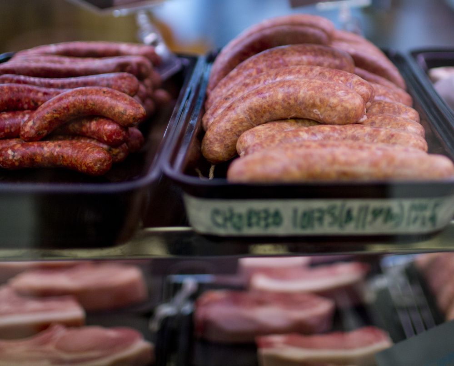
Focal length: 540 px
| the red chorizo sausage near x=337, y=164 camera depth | 36.6cm |
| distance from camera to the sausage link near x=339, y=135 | 41.9cm |
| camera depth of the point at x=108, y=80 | 49.2cm |
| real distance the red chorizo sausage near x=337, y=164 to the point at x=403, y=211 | 5.8cm |
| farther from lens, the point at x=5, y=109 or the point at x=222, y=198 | the point at x=5, y=109 |
